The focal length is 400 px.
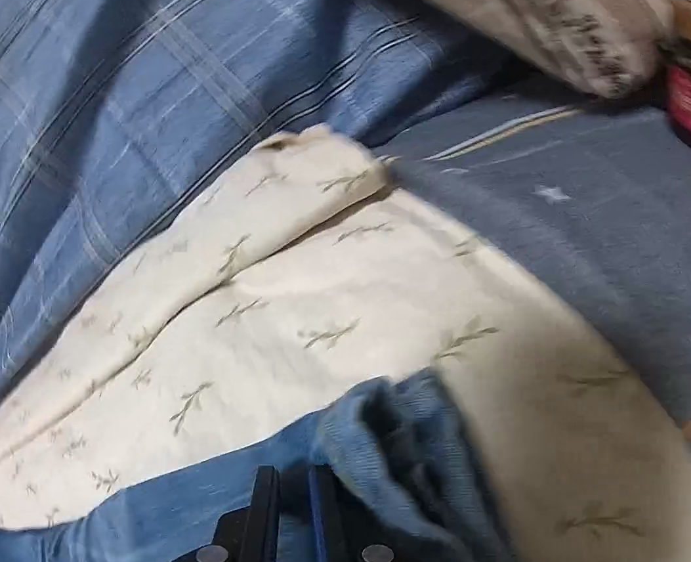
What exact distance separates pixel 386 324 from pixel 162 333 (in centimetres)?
12.8

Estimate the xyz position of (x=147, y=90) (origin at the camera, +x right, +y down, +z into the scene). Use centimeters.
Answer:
(-15.0, -16.4, 27.4)

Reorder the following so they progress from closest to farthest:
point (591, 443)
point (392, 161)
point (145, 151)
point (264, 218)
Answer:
point (591, 443), point (264, 218), point (392, 161), point (145, 151)

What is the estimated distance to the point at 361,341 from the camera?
6.19 inches

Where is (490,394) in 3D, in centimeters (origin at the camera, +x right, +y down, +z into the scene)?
(4.8, 3.5, 12.2)

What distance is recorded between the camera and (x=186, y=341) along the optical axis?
0.19 m

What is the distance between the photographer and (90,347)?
247 millimetres

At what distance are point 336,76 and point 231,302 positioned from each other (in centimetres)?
21.2

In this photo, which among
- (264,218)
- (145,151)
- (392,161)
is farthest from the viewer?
(145,151)

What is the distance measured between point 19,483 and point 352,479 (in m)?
0.30

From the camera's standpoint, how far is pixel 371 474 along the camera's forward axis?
9.2 centimetres

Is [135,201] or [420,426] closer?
[420,426]

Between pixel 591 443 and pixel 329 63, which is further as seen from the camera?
pixel 329 63

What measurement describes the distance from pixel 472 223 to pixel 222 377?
0.13 metres

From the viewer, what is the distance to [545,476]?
0.322 ft

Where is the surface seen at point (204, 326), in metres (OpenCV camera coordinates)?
(-0.070, 0.021, 0.191)

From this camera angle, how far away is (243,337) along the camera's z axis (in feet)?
0.59

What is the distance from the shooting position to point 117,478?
0.515ft

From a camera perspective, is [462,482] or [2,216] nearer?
[462,482]

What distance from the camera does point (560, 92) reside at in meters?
0.25

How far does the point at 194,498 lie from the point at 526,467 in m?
0.11

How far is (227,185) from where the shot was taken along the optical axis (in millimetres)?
250

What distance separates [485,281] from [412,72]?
215mm
